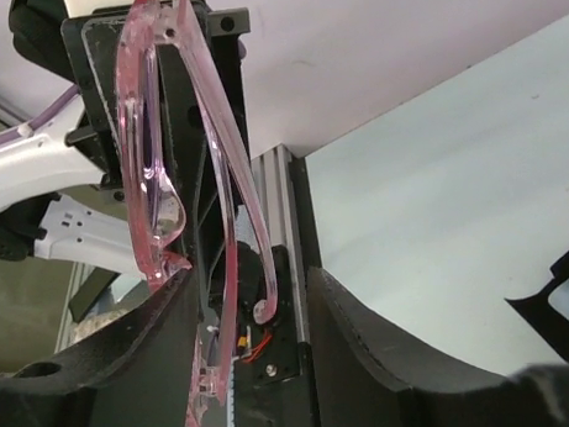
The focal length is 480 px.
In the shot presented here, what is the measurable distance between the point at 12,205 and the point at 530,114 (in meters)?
0.605

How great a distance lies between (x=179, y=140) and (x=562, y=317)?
437 millimetres

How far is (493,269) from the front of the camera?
0.542m

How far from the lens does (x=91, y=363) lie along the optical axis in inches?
2.87

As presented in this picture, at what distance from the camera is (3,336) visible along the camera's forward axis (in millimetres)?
1782

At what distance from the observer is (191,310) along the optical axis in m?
0.123

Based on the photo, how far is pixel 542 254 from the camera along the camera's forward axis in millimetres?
520

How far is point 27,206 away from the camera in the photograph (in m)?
0.476

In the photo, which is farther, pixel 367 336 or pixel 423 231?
pixel 423 231

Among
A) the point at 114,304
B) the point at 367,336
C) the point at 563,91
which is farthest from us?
the point at 114,304

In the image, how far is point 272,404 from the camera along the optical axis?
23.85 inches

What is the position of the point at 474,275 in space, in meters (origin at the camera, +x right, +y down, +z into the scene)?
(0.212, 0.070, 0.550)

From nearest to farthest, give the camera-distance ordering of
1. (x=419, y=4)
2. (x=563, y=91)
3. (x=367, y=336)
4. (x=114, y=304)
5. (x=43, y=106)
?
1. (x=367, y=336)
2. (x=563, y=91)
3. (x=419, y=4)
4. (x=43, y=106)
5. (x=114, y=304)

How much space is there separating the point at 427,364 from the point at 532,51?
70.6 centimetres

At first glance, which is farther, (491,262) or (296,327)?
(296,327)

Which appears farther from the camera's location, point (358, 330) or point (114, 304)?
point (114, 304)

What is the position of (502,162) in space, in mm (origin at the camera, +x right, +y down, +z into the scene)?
(265, -62, 602)

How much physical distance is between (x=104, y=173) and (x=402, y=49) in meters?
0.501

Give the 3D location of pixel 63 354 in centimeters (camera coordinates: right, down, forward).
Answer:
(-3.7, 2.4, 7.9)

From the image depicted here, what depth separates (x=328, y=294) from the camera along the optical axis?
0.114m

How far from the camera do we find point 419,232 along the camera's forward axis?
0.620 m

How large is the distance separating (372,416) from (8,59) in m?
0.771

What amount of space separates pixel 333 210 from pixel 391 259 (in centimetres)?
13.6
